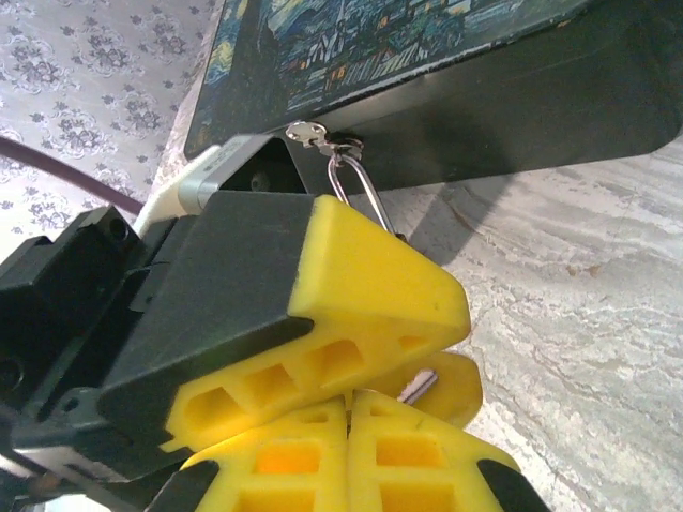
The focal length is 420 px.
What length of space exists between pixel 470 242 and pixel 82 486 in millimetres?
172

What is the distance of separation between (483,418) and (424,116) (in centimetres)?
12.6

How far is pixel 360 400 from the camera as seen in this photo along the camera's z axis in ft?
0.278

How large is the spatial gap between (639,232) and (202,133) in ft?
0.742

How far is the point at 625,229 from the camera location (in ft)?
0.505

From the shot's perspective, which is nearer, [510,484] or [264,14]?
[510,484]

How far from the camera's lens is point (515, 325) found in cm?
17.5

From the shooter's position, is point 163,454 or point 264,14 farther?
point 264,14

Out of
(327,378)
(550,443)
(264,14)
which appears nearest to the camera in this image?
(327,378)

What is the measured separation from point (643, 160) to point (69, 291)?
19.0 cm

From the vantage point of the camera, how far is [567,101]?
134 millimetres

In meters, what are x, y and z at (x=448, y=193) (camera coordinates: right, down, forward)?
(0.055, -0.032, 0.217)

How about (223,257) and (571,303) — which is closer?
(223,257)

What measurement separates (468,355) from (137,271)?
142 millimetres

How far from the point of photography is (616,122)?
0.141 m

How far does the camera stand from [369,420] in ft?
0.252

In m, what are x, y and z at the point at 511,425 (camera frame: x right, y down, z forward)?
(0.068, 0.068, 0.166)

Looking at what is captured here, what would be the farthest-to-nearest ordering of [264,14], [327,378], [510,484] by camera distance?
[264,14]
[327,378]
[510,484]

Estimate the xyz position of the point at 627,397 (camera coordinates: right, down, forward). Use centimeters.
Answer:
(9.8, 4.9, 14.1)

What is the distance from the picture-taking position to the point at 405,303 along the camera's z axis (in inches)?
3.06

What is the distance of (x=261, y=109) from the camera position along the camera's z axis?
7.99 inches

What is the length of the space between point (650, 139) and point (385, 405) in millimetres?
140

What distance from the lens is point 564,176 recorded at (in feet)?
0.575
